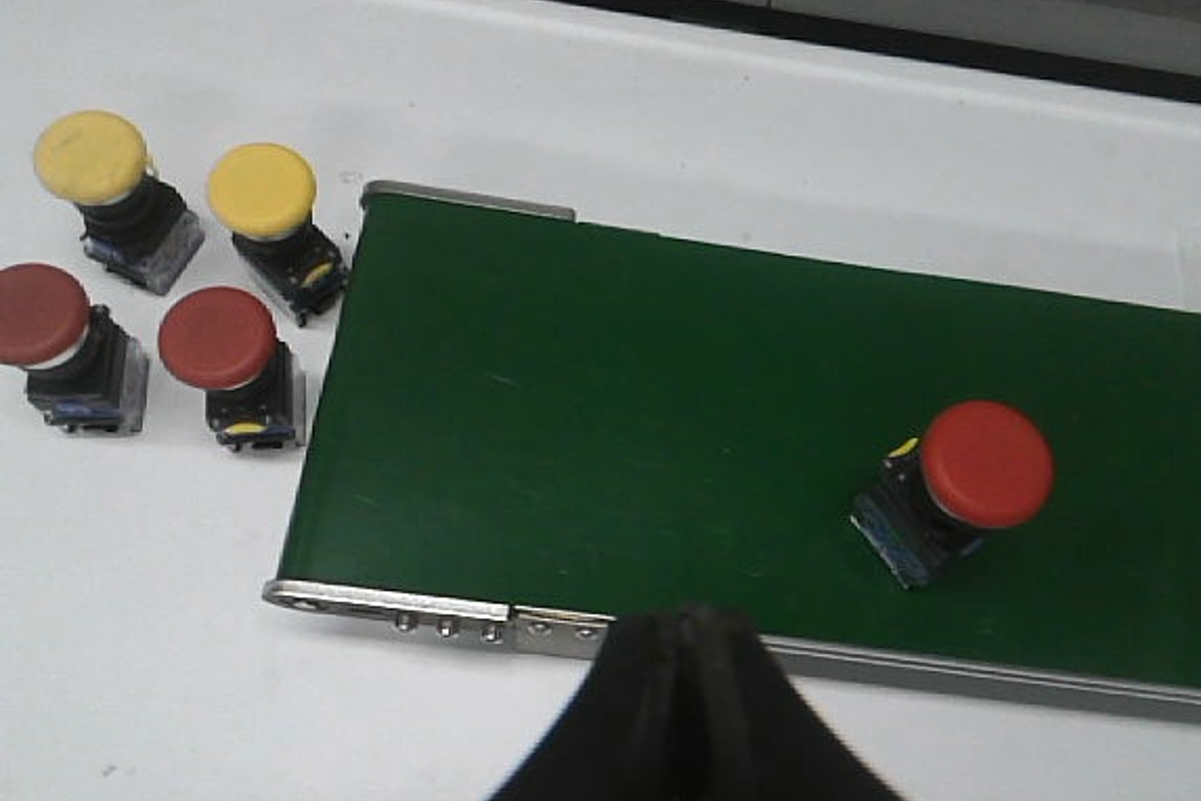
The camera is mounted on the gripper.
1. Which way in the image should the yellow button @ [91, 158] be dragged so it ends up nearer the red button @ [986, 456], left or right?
right
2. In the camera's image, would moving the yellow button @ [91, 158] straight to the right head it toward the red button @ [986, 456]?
yes
